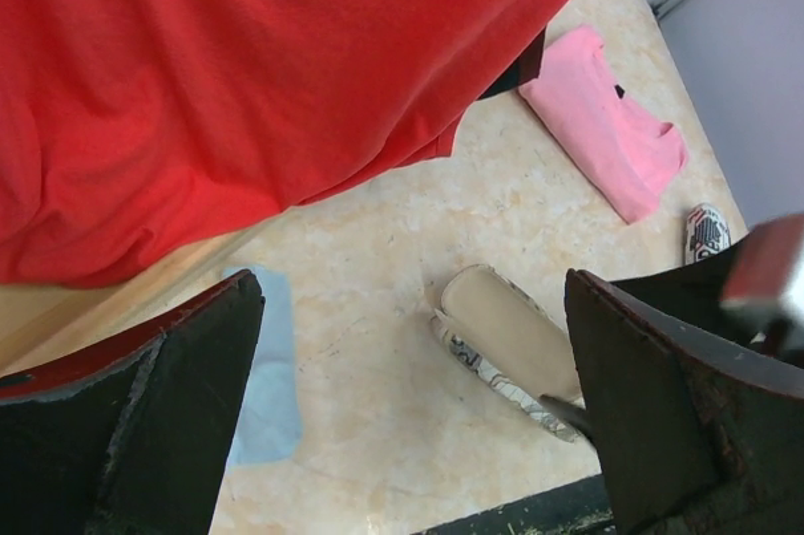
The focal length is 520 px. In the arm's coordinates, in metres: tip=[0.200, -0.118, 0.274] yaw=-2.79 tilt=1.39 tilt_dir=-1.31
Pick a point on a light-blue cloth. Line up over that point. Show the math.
Light-blue cloth: pixel (269, 429)
Where the gripper would land: (248, 408)
Gap right in the image ≈ 0.016 m
Gap up in the image ≈ -0.013 m
Image right, in the arm's axes = (cos(yaw), sin(yaw)) = (cos(-2.79), sin(-2.79)) = (-0.939, -0.344)
Image up, in the arm's axes = (-sin(yaw), cos(yaw)) = (0.344, -0.939)
Move = gap right × image right + gap up × image up = 0.016 × (-0.939, -0.344) + (-0.013) × (0.344, -0.939) = (-0.019, 0.007) m
New position = tip + move = (0.200, -0.118) + (-0.019, 0.007) = (0.181, -0.111) m
Length of the move = √((-0.019)² + 0.007²) = 0.02025 m
Lined up already (within 0.02 m)? 0.02025 ≥ 0.02, so no
